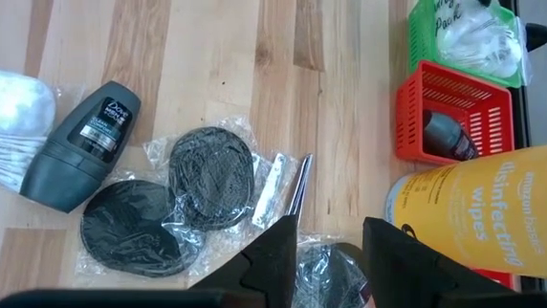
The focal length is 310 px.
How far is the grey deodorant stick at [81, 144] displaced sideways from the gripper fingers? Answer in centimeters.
17.0 left
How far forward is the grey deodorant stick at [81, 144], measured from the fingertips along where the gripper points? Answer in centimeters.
11.9
